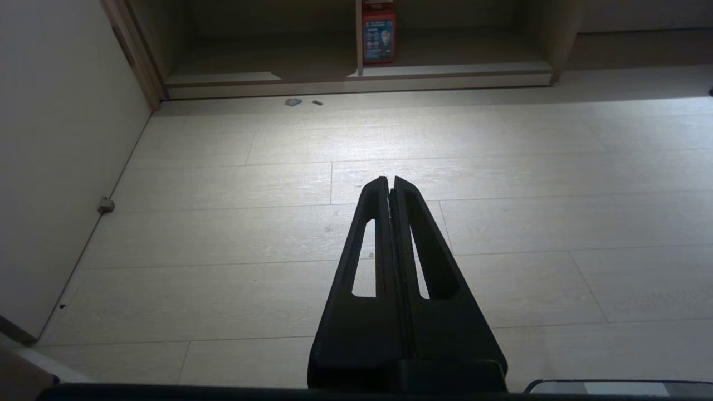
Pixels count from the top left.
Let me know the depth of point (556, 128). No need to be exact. Point (556, 128) sits about 130 centimeters away.
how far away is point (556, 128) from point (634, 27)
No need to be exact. Around 109 centimeters, point to point.
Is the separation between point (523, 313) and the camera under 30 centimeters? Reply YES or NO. NO
